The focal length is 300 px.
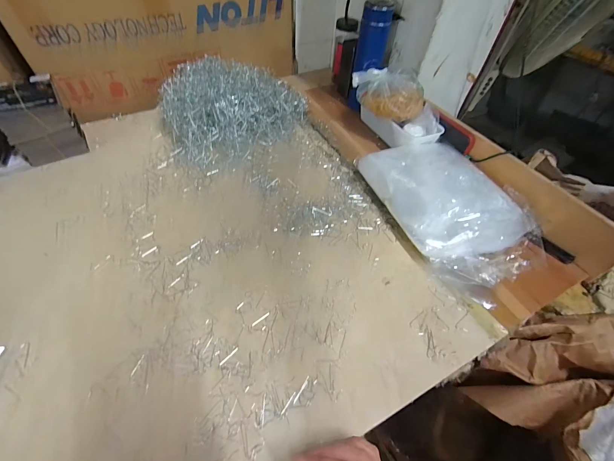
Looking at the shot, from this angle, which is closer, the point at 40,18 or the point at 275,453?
the point at 275,453

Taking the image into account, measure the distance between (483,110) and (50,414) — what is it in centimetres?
262.2

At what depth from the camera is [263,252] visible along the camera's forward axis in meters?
0.478

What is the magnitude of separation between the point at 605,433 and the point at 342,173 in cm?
60.8

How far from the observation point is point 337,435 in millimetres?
328

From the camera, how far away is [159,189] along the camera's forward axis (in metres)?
0.556

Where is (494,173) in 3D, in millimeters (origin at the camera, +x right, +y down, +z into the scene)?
(356, -108, 566)

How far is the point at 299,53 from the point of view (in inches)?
32.47

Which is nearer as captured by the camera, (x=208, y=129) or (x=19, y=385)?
(x=19, y=385)

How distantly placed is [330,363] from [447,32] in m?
0.663

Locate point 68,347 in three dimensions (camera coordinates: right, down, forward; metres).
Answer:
(-0.301, 0.147, 0.375)

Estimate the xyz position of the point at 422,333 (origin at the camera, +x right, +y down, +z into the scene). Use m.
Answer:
(0.158, 0.141, 0.409)

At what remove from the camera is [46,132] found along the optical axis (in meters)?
0.538

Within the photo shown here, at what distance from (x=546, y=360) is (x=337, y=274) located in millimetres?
337

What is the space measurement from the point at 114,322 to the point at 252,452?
0.794 ft

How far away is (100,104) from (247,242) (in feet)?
1.701

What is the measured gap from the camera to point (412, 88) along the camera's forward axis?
0.592 m

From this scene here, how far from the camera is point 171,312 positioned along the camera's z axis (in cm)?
40.7

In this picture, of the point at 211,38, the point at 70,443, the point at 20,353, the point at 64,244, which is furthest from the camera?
the point at 211,38

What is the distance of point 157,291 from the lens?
0.424 meters

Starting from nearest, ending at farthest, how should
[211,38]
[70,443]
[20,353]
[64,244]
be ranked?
1. [70,443]
2. [20,353]
3. [64,244]
4. [211,38]

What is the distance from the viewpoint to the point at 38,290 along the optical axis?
0.427 metres

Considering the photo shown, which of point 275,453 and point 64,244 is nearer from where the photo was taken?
point 275,453
